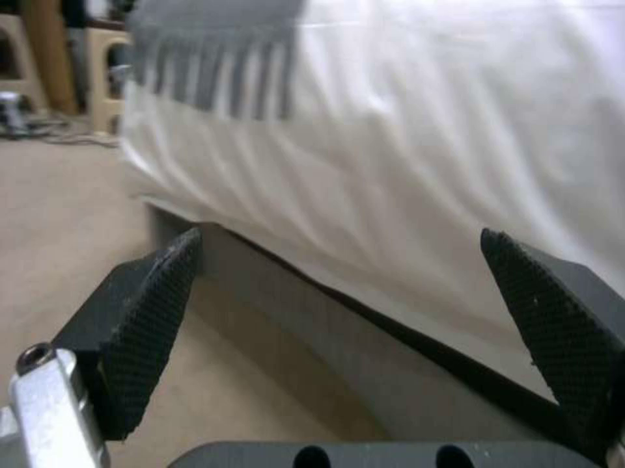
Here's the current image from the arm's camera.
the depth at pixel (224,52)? About 0.468 meters.
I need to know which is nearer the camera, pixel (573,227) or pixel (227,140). Pixel (573,227).
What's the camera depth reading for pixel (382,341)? About 0.506 meters.
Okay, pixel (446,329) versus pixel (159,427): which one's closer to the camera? Pixel (446,329).
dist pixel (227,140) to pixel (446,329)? About 0.368 meters.
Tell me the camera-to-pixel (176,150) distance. About 0.598 meters.
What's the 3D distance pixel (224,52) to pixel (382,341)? About 0.409 meters.
